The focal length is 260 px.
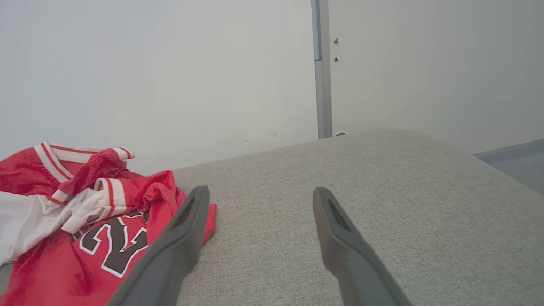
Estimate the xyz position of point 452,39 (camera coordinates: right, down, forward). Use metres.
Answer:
(0.430, -0.272, 0.659)

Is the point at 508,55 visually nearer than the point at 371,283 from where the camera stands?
No

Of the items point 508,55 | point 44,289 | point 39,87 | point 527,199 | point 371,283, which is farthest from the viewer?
point 508,55

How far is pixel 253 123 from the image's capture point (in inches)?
24.29

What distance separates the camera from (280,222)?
257 millimetres

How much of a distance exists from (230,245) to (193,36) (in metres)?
0.436

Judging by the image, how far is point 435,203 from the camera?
26.4 cm

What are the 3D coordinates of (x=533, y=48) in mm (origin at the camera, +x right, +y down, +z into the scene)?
(669, -267, 695)

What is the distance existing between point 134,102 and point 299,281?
0.498 m

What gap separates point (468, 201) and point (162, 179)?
1.057 feet

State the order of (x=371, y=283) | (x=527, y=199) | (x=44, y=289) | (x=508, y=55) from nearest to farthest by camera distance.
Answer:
(x=371, y=283)
(x=44, y=289)
(x=527, y=199)
(x=508, y=55)

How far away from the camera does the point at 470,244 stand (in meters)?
0.214

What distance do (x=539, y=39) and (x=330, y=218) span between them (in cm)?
94.0

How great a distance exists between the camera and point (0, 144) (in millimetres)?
492

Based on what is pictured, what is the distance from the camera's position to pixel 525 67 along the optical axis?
712 mm

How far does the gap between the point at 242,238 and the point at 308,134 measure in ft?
1.497

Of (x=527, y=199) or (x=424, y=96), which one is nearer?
(x=527, y=199)

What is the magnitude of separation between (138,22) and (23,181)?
0.356 meters

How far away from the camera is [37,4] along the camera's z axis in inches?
16.96

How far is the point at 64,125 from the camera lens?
0.512m

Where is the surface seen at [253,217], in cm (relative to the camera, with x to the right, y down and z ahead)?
(-2.0, 6.7, 27.1)

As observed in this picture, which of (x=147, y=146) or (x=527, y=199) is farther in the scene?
(x=147, y=146)

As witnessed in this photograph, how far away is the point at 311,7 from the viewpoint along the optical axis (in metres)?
0.562
